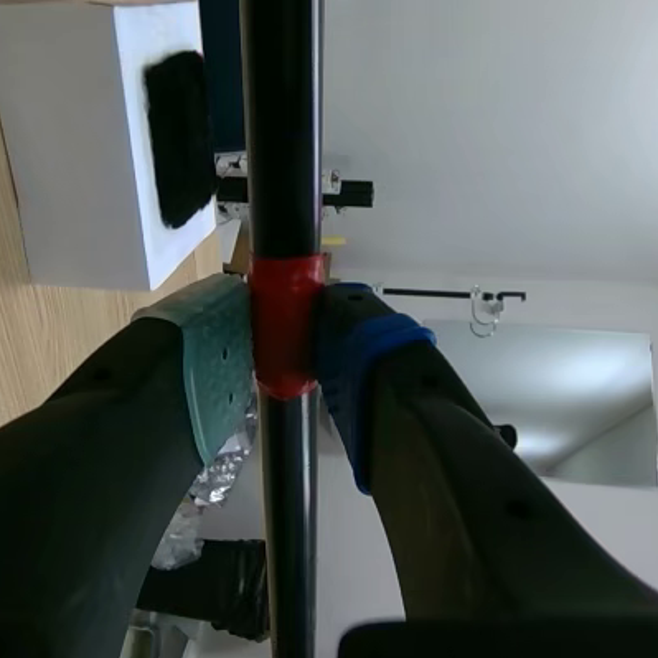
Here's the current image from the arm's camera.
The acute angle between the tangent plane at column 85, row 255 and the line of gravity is 1 degree.
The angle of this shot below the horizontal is 9 degrees.
